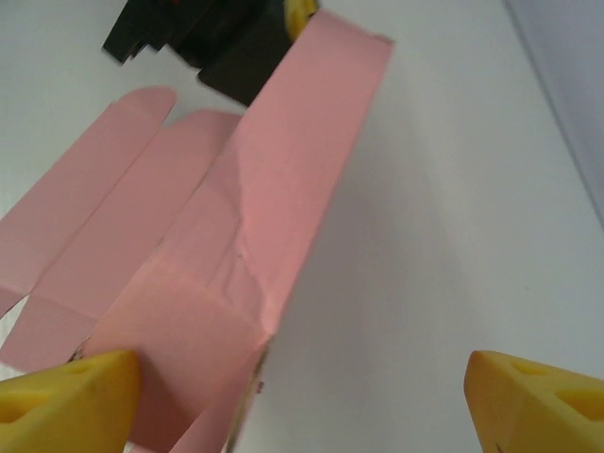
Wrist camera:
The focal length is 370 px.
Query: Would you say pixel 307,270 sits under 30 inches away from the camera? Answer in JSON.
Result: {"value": true}
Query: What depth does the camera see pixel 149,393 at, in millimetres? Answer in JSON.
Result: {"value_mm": 96}
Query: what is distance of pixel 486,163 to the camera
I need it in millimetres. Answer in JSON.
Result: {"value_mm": 450}
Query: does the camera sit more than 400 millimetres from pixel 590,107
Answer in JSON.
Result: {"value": true}
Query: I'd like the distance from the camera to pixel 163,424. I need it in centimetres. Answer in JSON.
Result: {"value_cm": 9.8}
